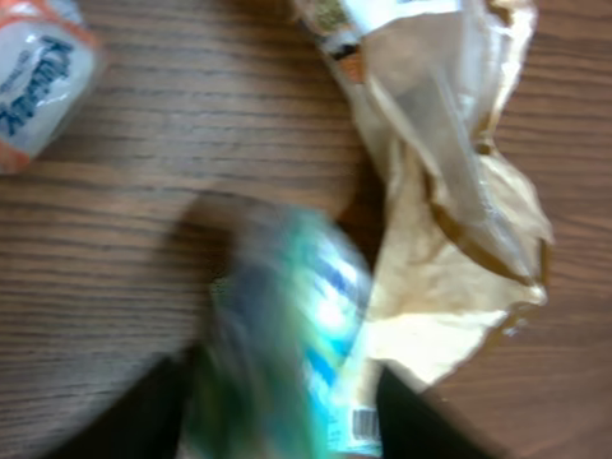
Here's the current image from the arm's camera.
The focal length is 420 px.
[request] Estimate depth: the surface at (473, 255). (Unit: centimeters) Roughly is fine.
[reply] 15 centimeters or so.
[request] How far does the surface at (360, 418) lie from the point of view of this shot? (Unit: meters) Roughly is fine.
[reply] I'd say 0.20 meters.
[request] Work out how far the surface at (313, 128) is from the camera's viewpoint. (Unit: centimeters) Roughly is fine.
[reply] 18 centimeters or so.
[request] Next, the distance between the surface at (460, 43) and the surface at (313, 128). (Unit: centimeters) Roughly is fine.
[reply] Best guess: 6 centimeters.
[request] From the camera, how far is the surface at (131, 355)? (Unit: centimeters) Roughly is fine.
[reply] 16 centimeters.
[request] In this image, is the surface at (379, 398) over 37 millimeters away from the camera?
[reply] yes
